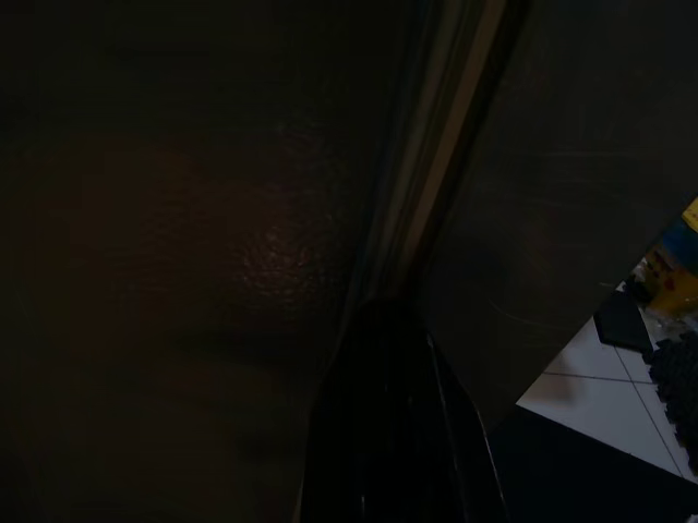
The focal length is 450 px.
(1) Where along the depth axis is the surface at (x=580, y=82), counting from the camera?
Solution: It's roughly 2.7 in from the lens.
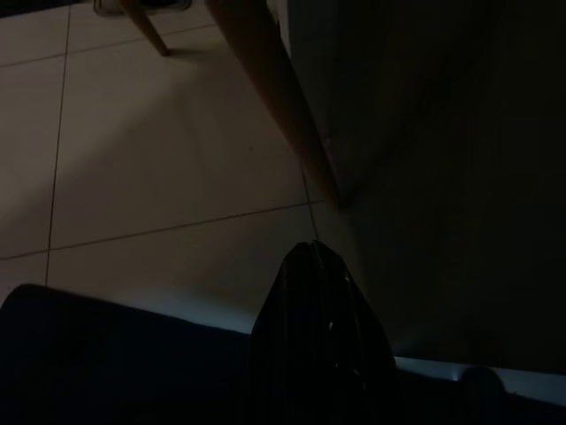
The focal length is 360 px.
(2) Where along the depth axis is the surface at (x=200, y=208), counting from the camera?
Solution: It's roughly 31.2 in from the lens.
